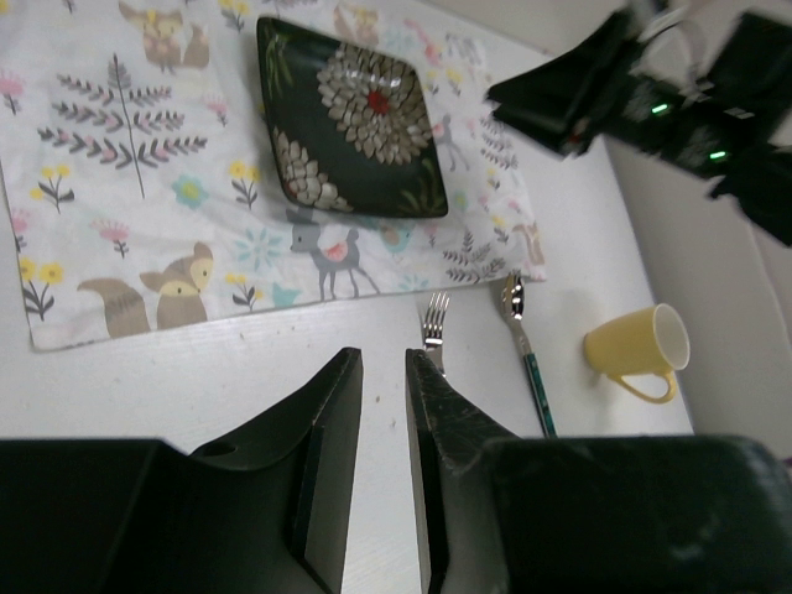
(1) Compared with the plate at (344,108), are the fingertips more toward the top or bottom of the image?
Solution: bottom
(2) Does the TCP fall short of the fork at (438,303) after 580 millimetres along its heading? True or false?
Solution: false
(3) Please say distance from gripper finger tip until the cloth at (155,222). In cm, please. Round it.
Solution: 28 centimetres
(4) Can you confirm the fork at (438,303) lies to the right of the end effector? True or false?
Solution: true
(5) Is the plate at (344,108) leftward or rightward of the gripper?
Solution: left
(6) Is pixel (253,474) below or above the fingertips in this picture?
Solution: below
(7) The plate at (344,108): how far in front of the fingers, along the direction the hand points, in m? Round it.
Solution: 0.38 metres
